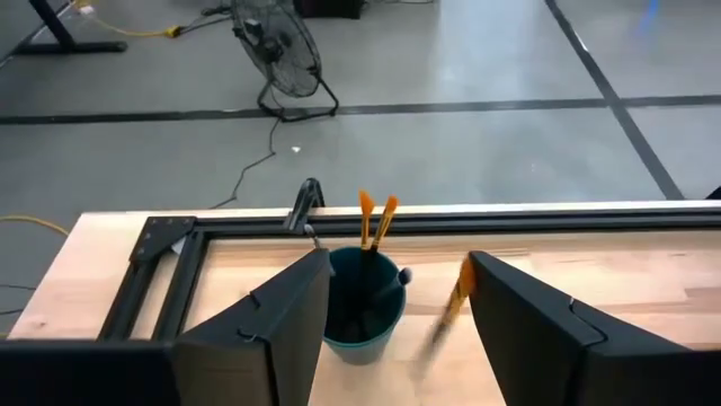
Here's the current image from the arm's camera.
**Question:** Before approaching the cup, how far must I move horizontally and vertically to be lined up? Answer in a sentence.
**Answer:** The offset is 9 millimeters to the left and 151 millimeters down.

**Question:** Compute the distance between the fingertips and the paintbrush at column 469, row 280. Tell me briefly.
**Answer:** About 22 millimeters.

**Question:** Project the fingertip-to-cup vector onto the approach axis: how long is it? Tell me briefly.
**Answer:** The cup: 179 millimeters.

